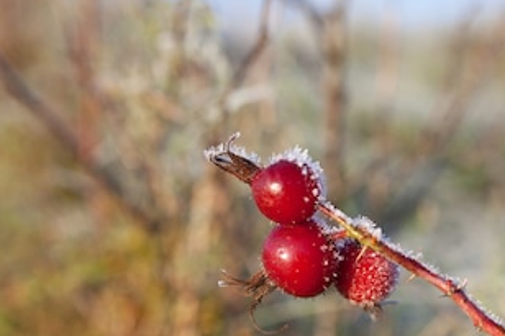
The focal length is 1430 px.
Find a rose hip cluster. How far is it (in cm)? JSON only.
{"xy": [309, 238], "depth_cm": 18.9}
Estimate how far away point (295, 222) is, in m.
0.187
